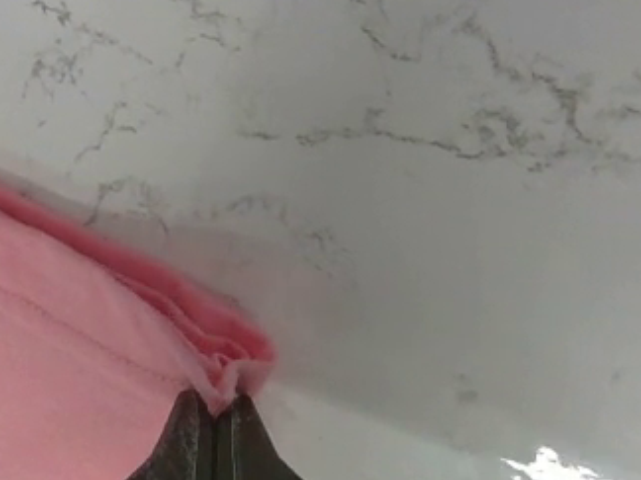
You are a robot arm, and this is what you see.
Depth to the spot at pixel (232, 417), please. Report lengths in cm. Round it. 12 centimeters
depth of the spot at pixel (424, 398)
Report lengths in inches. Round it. 6 inches
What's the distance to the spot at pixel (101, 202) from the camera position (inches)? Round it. 6 inches
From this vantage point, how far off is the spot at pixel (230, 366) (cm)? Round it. 15 centimeters
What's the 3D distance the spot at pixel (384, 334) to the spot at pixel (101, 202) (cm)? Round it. 6 centimeters
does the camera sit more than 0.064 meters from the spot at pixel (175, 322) Yes
